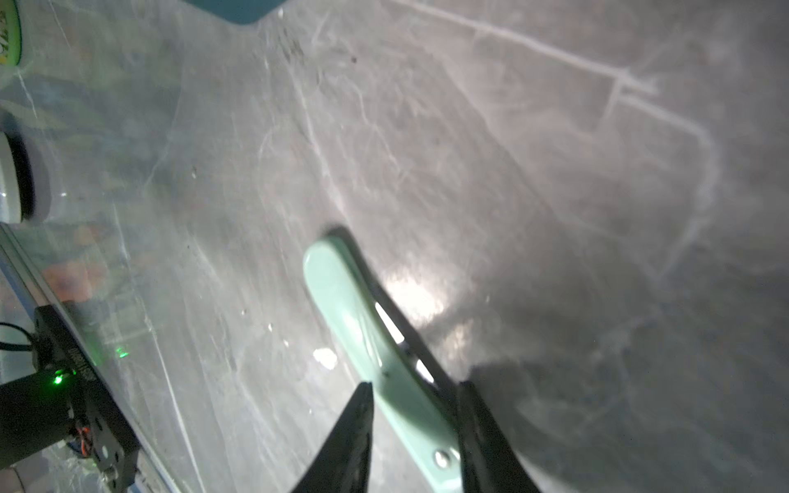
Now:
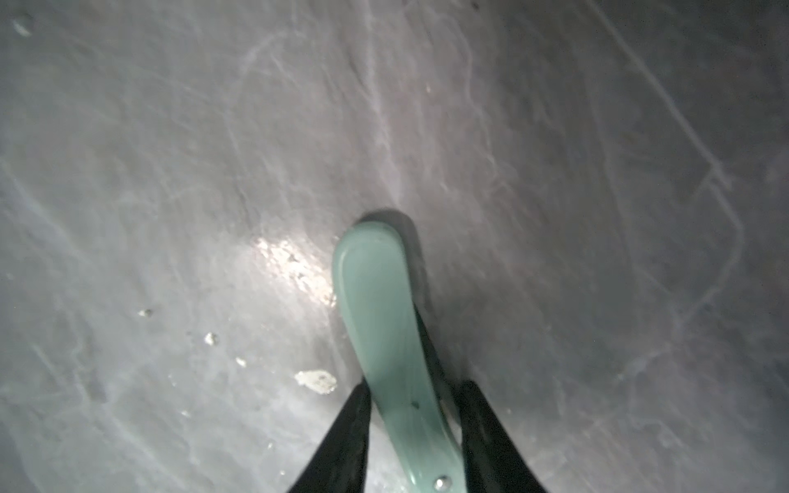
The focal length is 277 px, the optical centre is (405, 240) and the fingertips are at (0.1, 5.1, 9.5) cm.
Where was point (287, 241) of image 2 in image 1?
[292, 254]
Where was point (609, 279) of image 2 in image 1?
[533, 238]
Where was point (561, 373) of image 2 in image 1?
[518, 350]
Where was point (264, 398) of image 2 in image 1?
[301, 371]
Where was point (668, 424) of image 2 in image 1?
[707, 430]
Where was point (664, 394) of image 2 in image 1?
[680, 382]
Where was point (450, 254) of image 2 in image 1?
[384, 242]
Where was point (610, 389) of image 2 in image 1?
[590, 371]
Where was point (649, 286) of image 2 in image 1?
[590, 236]
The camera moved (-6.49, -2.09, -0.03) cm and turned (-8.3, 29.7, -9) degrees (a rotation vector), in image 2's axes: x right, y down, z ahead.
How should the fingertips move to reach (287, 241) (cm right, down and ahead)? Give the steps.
Match in image 1: (292, 254)
Lens distortion: small
Without the rotation = (292, 254) rotated by (8.3, -29.7, 9) degrees = (52, 167)
Disparity in x = 52 - 287 = -235 px
Pixels from centre = 52 - 405 = -353 px
Depth = (focal length * move right - pixels from centre * move ahead) / disparity = (277 * (-6.49) - (-353) * (-0.03)) / (-235) = (-1797.73 - 10.59) / (-235) = -1808.32 / (-235) = 7.7 cm
Right of the camera = (x - centre x) * depth / focal length = (287 - 405) * 7.7 / 277 = -3.3 cm
Down from the camera = (y - centre y) * depth / focal length = (241 - 240) * 7.7 / 277 = 0.0 cm
Offset = (right, down, depth) - fingertips = (-3.3, 0.0, 7.7) - (0.1, 5.1, 9.5) = (-3.4, -5.1, -1.8) cm
If I closed now, would that point be between the fingertips? no
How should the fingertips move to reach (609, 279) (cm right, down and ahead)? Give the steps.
Match in image 1: (533, 238)
Lens distortion: small
Without the rotation = (533, 238) rotated by (8.3, -29.7, 9) degrees = (384, 206)
Disparity in x = 384 - 609 = -225 px
Pixels from centre = 384 - 405 = -21 px
Depth = (focal length * move right - pixels from centre * move ahead) / disparity = (277 * (-6.49) - (-21) * (-0.03)) / (-225) = (-1797.73 - 0.63) / (-225) = -1798.36 / (-225) = 8.0 cm
Right of the camera = (x - centre x) * depth / focal length = (609 - 405) * 8.0 / 277 = 5.9 cm
Down from the camera = (y - centre y) * depth / focal length = (279 - 240) * 8.0 / 277 = 1.1 cm
Offset = (right, down, depth) - fingertips = (5.9, 1.1, 8.0) - (0.1, 5.1, 9.5) = (5.8, -4.0, -1.5) cm
If I closed now, would that point be between the fingertips? no
